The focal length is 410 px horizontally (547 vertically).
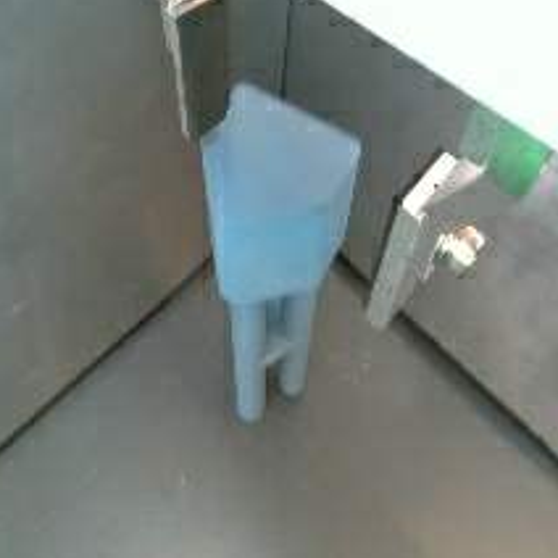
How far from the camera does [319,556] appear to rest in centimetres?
23.8

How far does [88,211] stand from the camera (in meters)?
0.273

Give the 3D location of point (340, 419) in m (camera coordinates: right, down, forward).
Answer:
(0.041, 0.071, 0.277)

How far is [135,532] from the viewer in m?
0.238

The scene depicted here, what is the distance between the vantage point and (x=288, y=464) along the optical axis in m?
0.261

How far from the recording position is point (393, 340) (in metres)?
0.307

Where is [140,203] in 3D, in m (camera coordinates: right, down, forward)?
(-0.100, -0.041, 0.293)

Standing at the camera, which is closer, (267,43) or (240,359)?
(240,359)

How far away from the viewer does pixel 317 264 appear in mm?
177

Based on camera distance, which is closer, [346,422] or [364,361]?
[346,422]

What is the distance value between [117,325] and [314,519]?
165 mm

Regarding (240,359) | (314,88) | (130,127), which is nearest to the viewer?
(240,359)

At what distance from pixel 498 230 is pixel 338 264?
115 mm

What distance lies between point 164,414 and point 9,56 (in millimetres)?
195

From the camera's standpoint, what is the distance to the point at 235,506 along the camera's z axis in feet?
0.813

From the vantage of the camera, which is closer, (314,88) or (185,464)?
(185,464)

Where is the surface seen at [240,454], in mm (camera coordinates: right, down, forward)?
(-25, 84, 263)

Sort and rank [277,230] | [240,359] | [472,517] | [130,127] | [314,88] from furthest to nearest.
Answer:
[314,88] → [130,127] → [472,517] → [240,359] → [277,230]

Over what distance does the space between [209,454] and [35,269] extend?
0.143 metres

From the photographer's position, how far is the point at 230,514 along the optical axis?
0.246 metres

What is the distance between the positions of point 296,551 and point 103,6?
0.953 feet

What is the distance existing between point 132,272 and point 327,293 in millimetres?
147

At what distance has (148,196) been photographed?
0.969ft
